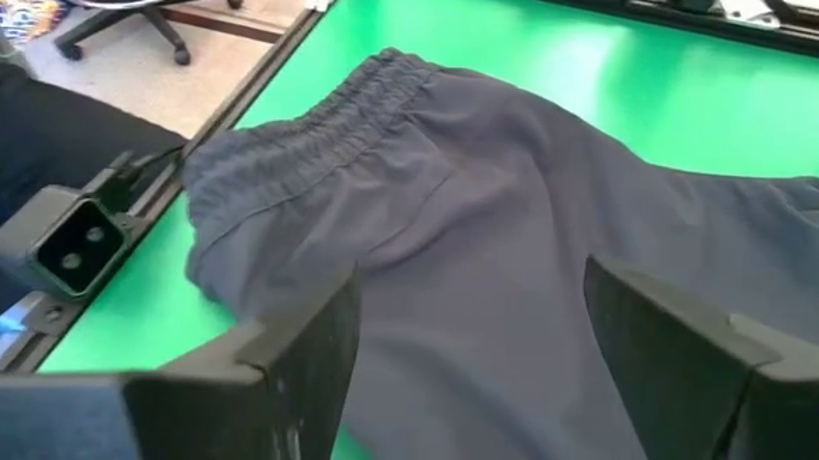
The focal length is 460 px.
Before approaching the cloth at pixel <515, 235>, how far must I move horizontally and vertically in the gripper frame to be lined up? It's 43 mm to the right and 59 mm down.
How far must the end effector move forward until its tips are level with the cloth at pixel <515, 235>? The cloth at pixel <515, 235> is 156 mm ahead.
